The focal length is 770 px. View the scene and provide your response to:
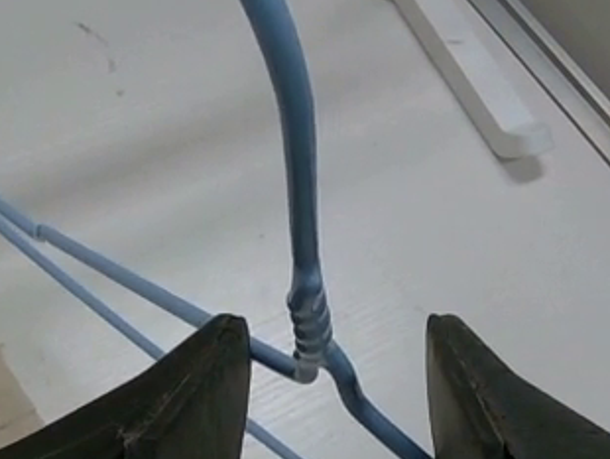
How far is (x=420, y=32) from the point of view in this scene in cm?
53.0

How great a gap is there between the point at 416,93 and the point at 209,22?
14.2 centimetres

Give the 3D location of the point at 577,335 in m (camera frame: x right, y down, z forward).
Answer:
(0.158, 0.062, 0.434)

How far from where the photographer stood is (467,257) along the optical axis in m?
0.449

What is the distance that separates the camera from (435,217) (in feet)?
1.509

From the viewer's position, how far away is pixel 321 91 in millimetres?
494

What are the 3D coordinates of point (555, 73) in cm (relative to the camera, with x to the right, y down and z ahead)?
(18.9, -11.7, 56.9)

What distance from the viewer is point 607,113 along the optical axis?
1.831 feet

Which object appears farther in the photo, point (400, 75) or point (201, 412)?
point (400, 75)

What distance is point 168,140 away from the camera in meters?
0.454

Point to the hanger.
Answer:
[288,97]

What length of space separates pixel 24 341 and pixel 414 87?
287mm

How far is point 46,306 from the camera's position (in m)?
0.390

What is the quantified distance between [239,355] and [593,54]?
52.6cm

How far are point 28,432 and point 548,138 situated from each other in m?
0.339

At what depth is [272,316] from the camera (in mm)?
408

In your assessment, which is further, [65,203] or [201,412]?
[65,203]

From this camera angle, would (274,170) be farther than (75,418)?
Yes
